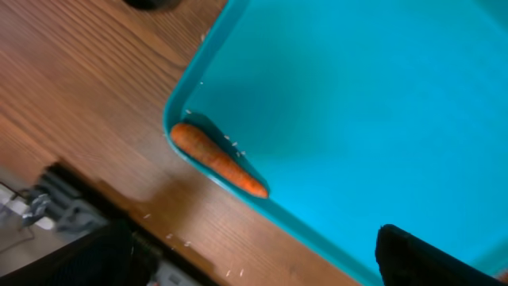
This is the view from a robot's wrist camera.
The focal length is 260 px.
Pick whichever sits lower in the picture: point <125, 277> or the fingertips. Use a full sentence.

In the picture, point <125, 277> appears lower than the fingertips.

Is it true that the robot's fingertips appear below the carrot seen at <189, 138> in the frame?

Yes.

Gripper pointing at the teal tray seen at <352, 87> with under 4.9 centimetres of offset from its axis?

No

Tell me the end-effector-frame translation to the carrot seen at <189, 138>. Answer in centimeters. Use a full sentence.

In the gripper's own frame, the offset from the fingertips to the carrot seen at <189, 138> is 7 centimetres to the left, 4 centimetres down and 17 centimetres forward.

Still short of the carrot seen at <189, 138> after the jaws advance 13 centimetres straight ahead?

Yes

